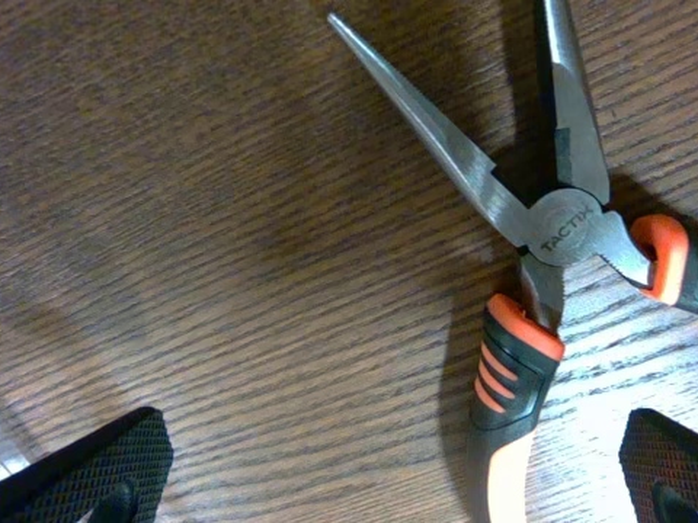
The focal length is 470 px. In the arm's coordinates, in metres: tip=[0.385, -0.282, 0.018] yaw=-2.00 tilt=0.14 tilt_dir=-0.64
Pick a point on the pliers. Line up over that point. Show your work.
Pliers: pixel (685, 273)
Spot straight below the gripper: (389, 368)
Gap right in the image ≈ 0.059 m
Gap up in the image ≈ 0.030 m
Image right, in the arm's axes = (cos(yaw), sin(yaw)) = (cos(-2.00), sin(-2.00)) = (-0.416, -0.909)
Image up, in the arm's axes = (-sin(yaw), cos(yaw)) = (0.909, -0.416)
Move = gap right × image right + gap up × image up = 0.059 × (-0.416, -0.909) + 0.030 × (0.909, -0.416) = (0.003, -0.066) m
Goal = tip + move = (0.385, -0.282) + (0.003, -0.066) = (0.388, -0.348) m
Length of the move = √(0.003² + (-0.066)²) = 0.066 m
Lined up before the move (within 0.02 m)? 0.066 ≥ 0.02, so no
